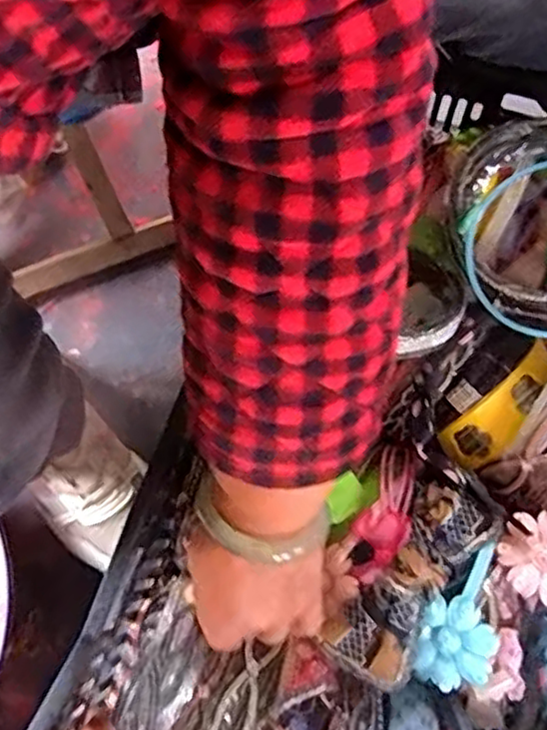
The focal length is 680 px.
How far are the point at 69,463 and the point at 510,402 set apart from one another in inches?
14.03

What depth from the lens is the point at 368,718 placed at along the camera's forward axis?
0.44 metres

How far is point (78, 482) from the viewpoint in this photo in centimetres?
58.4

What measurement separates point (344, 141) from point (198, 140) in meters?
0.06

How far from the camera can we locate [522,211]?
21.00 inches

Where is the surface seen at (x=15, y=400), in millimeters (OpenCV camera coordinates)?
(-101, 13, 270)

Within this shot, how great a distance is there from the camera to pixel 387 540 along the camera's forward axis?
1.488 ft

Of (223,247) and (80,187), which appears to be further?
(80,187)

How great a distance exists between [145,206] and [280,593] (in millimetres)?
487

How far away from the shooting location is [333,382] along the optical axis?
29.8 centimetres

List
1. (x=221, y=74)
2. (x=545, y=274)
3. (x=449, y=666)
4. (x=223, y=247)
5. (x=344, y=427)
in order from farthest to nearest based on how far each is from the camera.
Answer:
(x=545, y=274)
(x=449, y=666)
(x=344, y=427)
(x=223, y=247)
(x=221, y=74)

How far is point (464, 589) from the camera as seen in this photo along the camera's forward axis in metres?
0.44

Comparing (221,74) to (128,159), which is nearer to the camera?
(221,74)

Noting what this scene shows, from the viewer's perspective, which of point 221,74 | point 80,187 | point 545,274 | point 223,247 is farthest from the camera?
point 80,187

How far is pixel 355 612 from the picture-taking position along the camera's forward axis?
435mm

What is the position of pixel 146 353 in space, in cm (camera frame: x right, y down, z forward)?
(-12.6, -1.4, 67.5)

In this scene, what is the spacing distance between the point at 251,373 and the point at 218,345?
1.9 centimetres

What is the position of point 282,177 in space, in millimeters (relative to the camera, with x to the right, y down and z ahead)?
(3, -66, 233)

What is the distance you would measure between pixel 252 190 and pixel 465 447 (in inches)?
12.57

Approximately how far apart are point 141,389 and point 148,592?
8.74 inches

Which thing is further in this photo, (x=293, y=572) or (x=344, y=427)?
(x=293, y=572)

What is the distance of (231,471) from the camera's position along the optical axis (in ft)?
1.11

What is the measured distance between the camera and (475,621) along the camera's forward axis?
42.6cm
